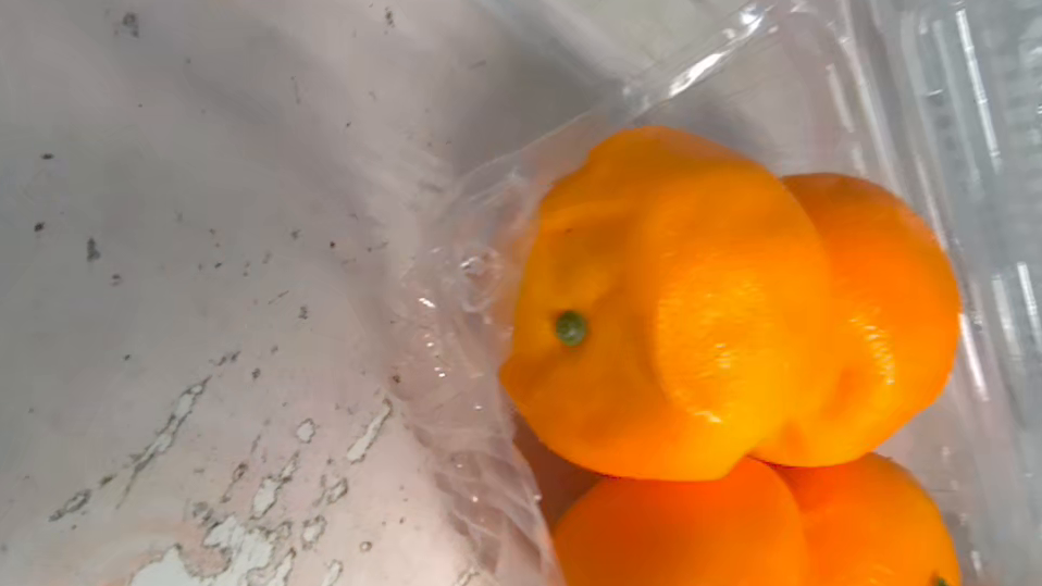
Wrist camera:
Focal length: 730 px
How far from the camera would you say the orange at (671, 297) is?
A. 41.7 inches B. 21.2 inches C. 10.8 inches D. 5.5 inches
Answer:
D.
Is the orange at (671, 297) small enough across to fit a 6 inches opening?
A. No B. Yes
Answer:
B.
